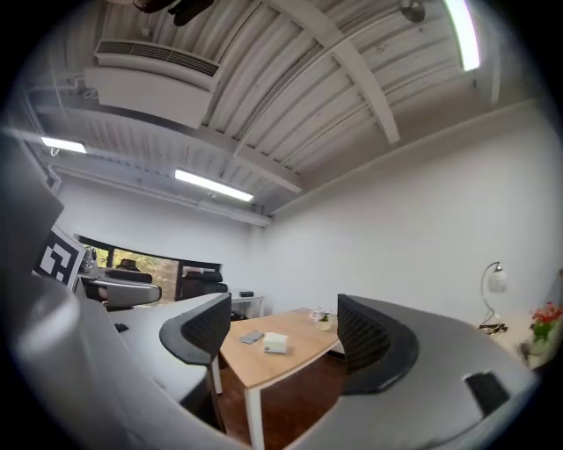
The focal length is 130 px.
How distant is the spot at column 258, row 322 from the spot at column 349, row 112? Report lengths in m. Just the number.
Answer:
2.55
I'd like to know the distance between the spot at column 343, row 236 and the spot at column 272, row 296. Report lengths in m. Just the number.
Answer:
1.98
quick q: the spot at column 349, row 112 under 2.5 m from the cam? (yes/no)
Answer:
Yes
How much distance separates the camera from the spot at column 343, row 236? Report lengths in m. Just the number.
Answer:
1.77
The spot at column 182, row 188 or the spot at column 231, row 111, which one's closer?
Answer:
spot at column 231, row 111
the depth at the spot at column 345, row 282? Report lengths in m. Just the number.
Answer:
1.61
Ranking the spot at column 272, row 296 and the spot at column 258, row 322 by distance from the camera, which comes out farther?
Answer:
spot at column 272, row 296
